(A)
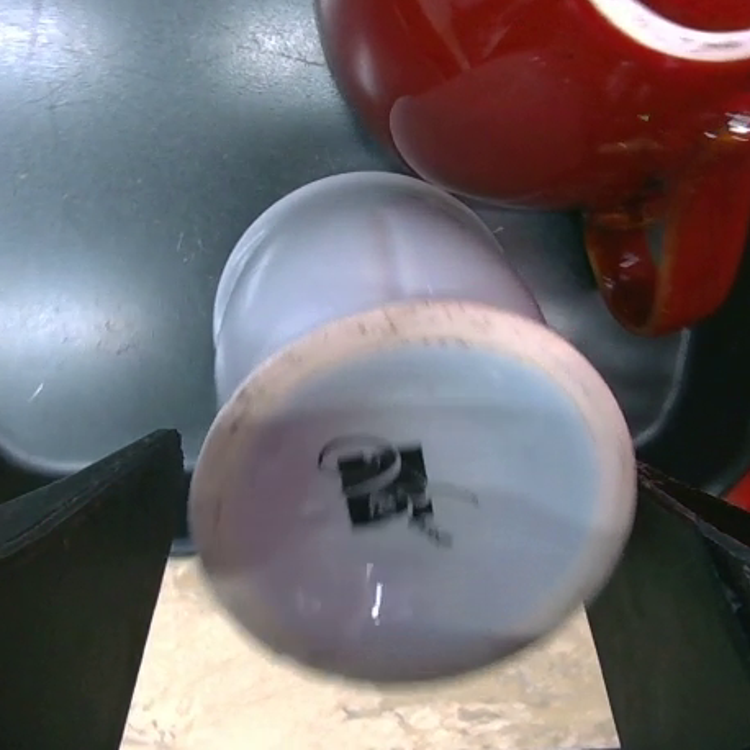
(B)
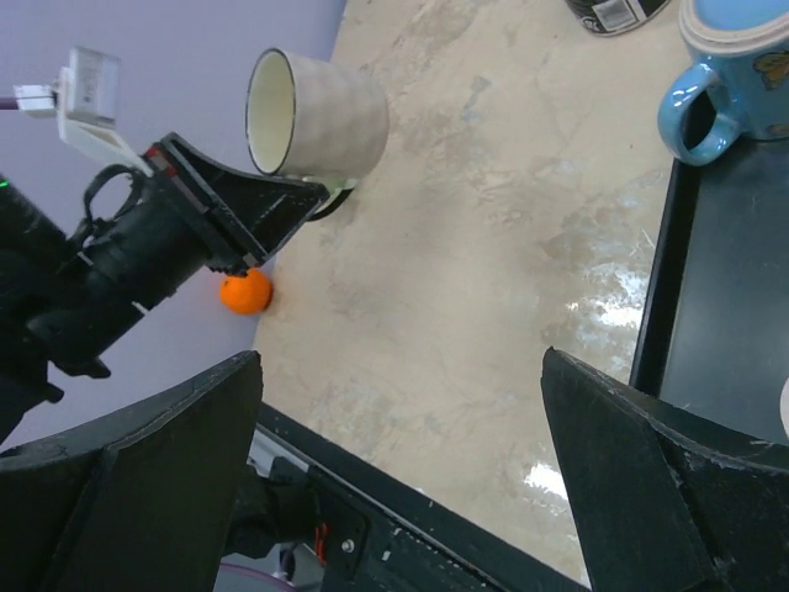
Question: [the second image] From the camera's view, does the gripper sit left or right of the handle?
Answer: Left.

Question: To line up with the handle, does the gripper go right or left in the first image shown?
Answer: Right.

